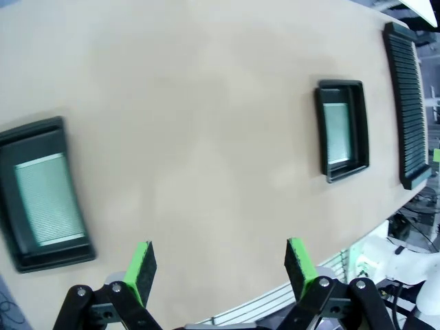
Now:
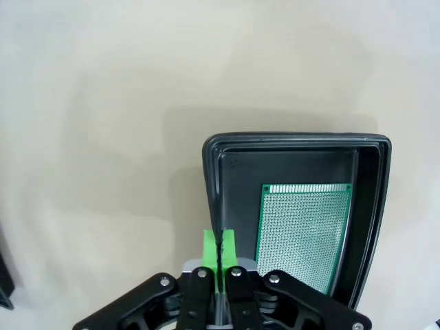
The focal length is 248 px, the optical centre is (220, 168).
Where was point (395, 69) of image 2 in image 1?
[301, 63]
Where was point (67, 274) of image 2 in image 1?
[143, 205]
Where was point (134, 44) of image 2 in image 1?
[182, 61]
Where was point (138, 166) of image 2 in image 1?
[191, 122]
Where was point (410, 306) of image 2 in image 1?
[351, 204]
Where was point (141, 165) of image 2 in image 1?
[193, 121]
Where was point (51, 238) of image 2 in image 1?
[134, 179]
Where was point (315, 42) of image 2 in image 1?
[262, 57]
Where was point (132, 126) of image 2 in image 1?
[186, 102]
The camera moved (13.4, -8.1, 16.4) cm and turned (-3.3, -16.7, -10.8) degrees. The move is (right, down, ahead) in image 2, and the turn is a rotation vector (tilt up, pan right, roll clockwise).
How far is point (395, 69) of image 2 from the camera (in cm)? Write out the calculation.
In image 1: (301, 63)
Lens distortion: too large to triangulate
Depth: about 17.1 cm
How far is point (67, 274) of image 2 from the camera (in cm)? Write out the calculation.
In image 1: (143, 205)
Lens distortion: too large to triangulate
Depth: about 19.0 cm
